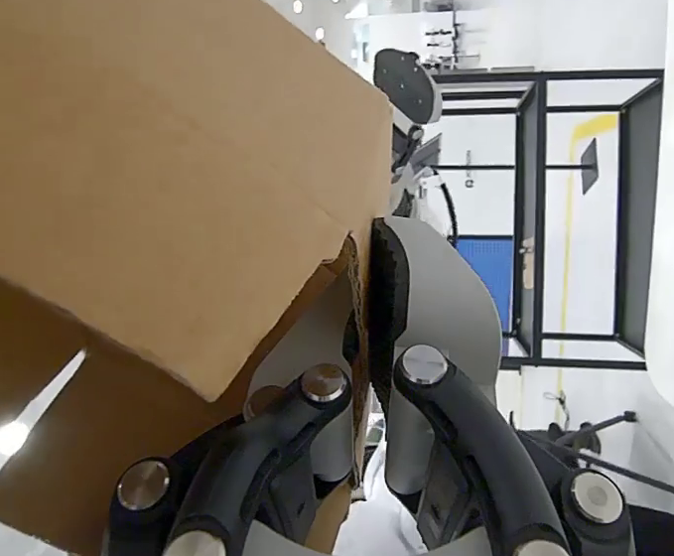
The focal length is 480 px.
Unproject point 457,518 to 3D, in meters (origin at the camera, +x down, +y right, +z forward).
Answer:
(0.039, 0.019, 0.079)

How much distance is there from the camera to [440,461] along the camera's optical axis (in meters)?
0.084

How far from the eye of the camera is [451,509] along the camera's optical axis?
0.081 m

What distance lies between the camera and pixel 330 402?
8.5 cm

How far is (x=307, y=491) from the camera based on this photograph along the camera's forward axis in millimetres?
89

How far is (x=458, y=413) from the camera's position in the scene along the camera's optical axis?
0.078 metres

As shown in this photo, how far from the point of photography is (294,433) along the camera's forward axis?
8.1 cm

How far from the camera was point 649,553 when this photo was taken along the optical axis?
2.338 feet

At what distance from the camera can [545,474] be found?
79mm

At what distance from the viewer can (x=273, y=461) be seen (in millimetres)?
78

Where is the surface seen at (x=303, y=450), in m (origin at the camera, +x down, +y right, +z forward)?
(0.029, -0.007, 0.083)
